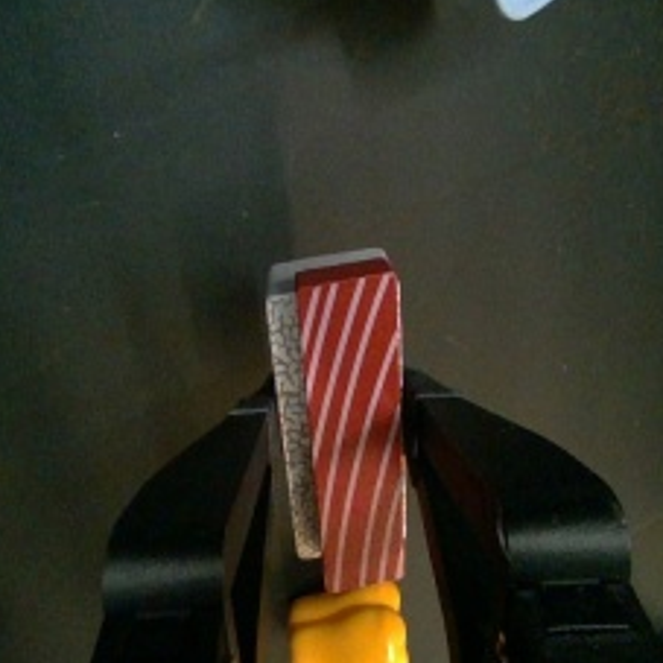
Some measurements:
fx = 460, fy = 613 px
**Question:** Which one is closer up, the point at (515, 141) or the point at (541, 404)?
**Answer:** The closer one is the point at (515, 141).

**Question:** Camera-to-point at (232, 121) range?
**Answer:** Roughly 142 mm from the viewpoint.

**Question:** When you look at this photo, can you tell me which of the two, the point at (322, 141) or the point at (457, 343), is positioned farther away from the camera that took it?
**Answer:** The point at (457, 343).

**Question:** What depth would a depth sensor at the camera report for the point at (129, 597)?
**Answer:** 69 mm, roughly.

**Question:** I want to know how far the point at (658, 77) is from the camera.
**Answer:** 178 mm, roughly.

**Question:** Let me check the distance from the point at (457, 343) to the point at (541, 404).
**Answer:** The distance is about 53 mm.

